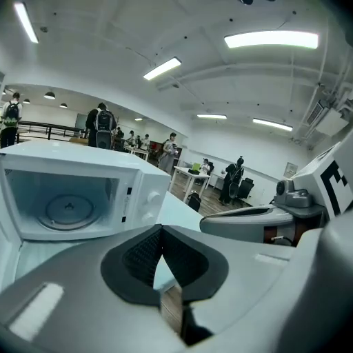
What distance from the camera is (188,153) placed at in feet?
18.913

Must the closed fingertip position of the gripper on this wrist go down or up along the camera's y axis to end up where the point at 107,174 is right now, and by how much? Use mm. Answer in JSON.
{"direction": "up", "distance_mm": 57}

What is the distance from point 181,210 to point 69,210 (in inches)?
22.46

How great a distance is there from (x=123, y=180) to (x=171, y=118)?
4.987m

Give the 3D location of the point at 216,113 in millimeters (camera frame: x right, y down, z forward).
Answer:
(1817, -2721, 4045)

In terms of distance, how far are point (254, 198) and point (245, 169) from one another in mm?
1233

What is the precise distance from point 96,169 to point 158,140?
18.858 ft

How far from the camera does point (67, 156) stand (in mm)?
160

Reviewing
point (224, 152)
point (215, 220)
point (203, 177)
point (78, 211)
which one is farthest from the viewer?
point (224, 152)

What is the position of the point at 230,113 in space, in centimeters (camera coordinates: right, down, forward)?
(226.6, -250.8, 369.4)

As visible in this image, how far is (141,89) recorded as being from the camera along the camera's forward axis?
9.822 ft

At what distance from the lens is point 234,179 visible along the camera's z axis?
117.22 inches

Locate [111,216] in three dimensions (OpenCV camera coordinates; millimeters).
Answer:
(-203, 131, 278)

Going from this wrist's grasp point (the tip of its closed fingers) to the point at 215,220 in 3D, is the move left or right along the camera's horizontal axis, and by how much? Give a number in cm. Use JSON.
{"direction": "right", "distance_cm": 5.4}

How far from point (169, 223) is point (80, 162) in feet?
1.451

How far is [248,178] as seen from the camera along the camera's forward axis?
13.024ft

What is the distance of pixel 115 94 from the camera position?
8.201 feet

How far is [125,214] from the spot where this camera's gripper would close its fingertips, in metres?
0.236

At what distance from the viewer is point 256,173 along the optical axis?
3.771m

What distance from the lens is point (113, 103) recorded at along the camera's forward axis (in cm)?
261.1

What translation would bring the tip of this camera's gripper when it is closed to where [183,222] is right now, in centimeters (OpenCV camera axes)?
(4.9, 19.2, 41.9)

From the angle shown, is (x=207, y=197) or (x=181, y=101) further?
(x=181, y=101)

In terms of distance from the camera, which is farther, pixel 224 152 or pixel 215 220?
pixel 224 152

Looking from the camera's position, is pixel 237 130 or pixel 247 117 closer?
pixel 247 117

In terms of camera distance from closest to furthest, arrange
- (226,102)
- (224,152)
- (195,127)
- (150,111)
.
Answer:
(226,102) < (150,111) < (224,152) < (195,127)

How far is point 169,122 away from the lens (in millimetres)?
4448

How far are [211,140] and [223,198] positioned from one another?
298.8 cm
